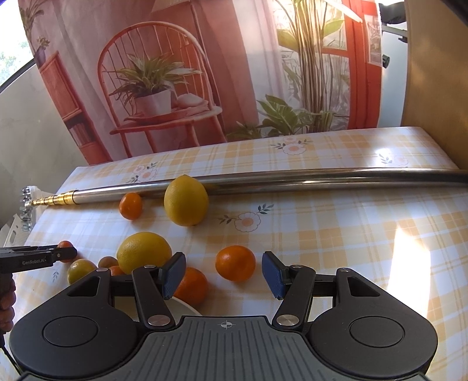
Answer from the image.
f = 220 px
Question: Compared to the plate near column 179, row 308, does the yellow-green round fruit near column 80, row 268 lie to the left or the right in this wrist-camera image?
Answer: left

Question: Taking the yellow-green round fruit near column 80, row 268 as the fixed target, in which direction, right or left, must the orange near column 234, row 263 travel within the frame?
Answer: left

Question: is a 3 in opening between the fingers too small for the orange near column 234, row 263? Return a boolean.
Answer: false

